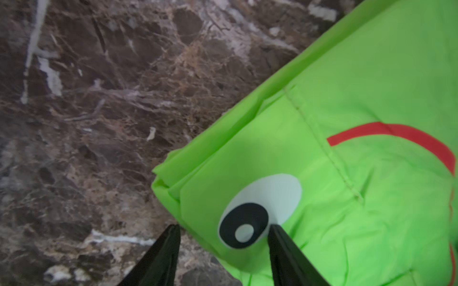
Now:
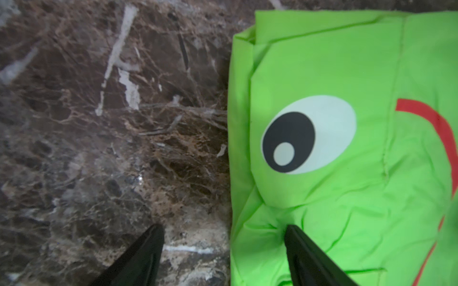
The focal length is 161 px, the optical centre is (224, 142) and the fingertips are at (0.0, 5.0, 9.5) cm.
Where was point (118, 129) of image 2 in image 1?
[44, 115]
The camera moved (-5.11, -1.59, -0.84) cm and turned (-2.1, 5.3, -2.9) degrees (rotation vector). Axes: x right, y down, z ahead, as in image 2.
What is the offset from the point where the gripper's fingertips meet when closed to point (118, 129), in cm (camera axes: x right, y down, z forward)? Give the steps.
In image 1: (44, 115)
Lens distortion: small
Without the rotation = (44, 115) rotated by (2.1, -5.3, 2.9) degrees = (7, 95)
Parallax in x = 7 - 118 = -111 px
Pixels from centre = 7 - 224 = -217 px
Depth = (focal length * move right - pixels from centre * move ahead) / parallax = (161 * (-5.11) - (-217) * (-0.84)) / (-111) = (-822.71 - 182.28) / (-111) = -1004.99 / (-111) = 9.1 cm
Right of the camera = (x - centre x) * depth / focal length = (118 - 224) * 9.1 / 161 = -6.0 cm
Down from the camera = (y - centre y) * depth / focal length = (129 - 142) * 9.1 / 161 = -0.7 cm
Offset = (right, down, depth) - fingertips = (-6.0, -0.7, 9.1) - (0.0, 5.0, 9.5) = (-6.0, -5.7, -0.4) cm
Is that point where the fingertips would close? no
